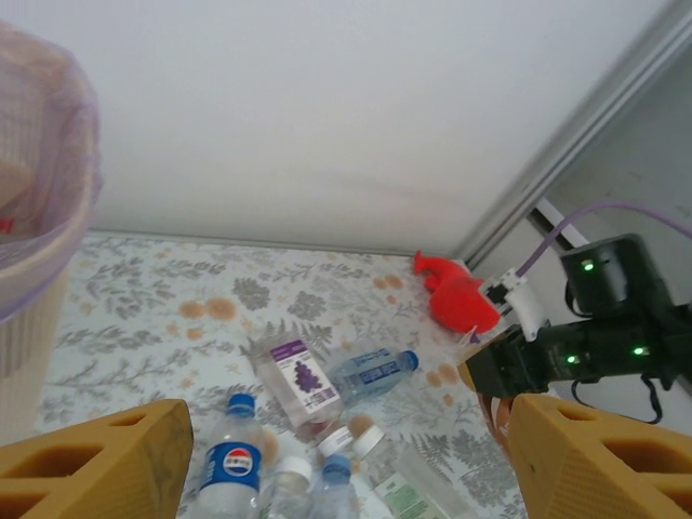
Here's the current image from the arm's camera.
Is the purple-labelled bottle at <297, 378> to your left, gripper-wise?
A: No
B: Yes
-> B
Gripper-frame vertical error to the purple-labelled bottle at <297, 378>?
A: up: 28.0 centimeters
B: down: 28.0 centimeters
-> B
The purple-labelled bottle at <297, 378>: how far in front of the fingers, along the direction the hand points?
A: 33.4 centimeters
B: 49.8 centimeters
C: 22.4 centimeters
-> A
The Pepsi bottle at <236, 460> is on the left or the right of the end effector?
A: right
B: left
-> B
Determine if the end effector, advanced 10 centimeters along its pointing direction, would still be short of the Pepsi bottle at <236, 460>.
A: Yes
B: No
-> A
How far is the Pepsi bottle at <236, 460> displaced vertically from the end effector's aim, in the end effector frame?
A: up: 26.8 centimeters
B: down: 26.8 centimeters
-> B
